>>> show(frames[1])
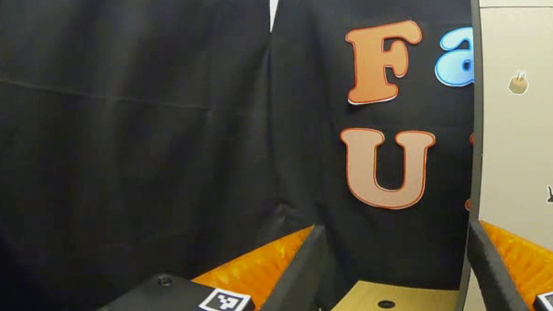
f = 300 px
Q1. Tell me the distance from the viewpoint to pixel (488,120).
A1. 416 millimeters

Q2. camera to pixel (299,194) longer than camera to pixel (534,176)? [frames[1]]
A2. yes

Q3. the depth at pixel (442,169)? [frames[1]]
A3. 897 millimeters

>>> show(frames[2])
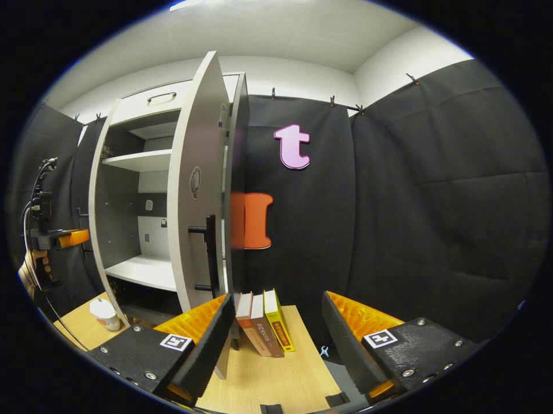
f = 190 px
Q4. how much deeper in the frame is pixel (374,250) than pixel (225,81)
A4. 173 millimeters

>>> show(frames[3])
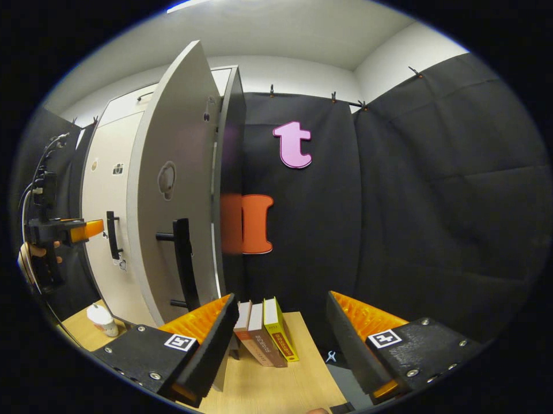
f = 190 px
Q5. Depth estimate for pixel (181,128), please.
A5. 97 millimeters

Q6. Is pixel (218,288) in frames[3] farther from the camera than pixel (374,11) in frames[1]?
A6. no

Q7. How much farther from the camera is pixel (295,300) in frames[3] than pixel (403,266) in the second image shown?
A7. 94 millimeters

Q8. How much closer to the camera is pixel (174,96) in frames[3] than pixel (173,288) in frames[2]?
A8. 115 millimeters

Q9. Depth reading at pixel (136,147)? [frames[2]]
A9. 276 millimeters

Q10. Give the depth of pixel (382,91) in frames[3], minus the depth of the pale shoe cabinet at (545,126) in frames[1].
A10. 162 millimeters

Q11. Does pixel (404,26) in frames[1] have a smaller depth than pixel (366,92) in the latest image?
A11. no

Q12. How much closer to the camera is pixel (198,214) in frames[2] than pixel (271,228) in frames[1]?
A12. 1062 millimeters

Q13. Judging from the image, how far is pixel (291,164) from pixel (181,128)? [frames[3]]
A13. 311 millimeters

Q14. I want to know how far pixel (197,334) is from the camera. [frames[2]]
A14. 69 millimeters

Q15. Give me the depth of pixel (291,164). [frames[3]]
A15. 389 millimeters

